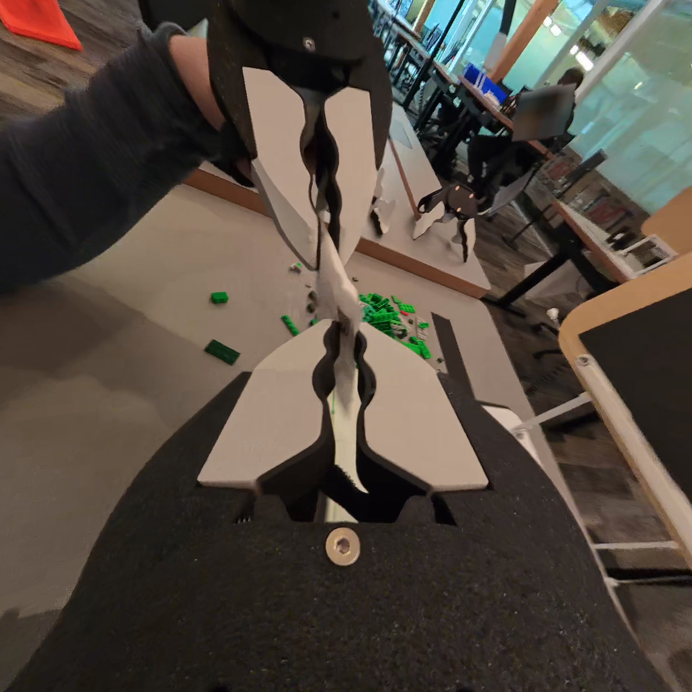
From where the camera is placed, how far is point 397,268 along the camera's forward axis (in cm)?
57.8

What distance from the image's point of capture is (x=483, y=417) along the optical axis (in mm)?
79

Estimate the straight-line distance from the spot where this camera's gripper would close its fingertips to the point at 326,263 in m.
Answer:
0.033

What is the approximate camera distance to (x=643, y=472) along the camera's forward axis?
0.260 meters

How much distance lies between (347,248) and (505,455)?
121 mm

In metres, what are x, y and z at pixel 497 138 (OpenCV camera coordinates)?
(1.508, -2.073, 2.896)

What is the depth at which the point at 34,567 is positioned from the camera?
0.178 metres

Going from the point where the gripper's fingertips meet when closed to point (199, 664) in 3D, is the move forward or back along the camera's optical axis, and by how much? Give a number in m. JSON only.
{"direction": "back", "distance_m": 0.105}

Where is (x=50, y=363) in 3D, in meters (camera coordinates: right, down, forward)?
(-0.242, 0.015, 0.238)

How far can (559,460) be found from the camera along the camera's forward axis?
159.8cm

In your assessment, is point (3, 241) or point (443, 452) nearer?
point (443, 452)

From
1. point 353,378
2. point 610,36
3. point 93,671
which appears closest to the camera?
point 93,671

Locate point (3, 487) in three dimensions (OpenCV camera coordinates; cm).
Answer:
(-22.4, 9.2, 19.0)

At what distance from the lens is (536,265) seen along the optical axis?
238.4 centimetres

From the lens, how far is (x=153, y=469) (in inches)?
2.56

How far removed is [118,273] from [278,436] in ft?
1.113

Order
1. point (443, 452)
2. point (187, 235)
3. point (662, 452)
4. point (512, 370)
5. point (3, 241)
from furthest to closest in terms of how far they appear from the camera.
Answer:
point (512, 370) > point (187, 235) > point (662, 452) > point (3, 241) > point (443, 452)

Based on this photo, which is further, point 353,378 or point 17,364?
point 17,364

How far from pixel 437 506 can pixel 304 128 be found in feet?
0.550

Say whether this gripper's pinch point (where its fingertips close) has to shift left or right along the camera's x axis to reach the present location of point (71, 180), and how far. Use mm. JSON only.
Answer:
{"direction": "left", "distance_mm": 187}

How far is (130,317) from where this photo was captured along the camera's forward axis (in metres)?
0.288

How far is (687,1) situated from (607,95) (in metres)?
0.871

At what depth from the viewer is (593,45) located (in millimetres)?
4146

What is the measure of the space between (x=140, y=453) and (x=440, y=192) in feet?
2.149

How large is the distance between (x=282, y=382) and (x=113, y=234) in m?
0.243

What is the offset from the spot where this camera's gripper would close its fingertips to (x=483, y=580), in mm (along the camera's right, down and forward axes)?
(21, 46, -98)

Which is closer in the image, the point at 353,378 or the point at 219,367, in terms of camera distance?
the point at 353,378
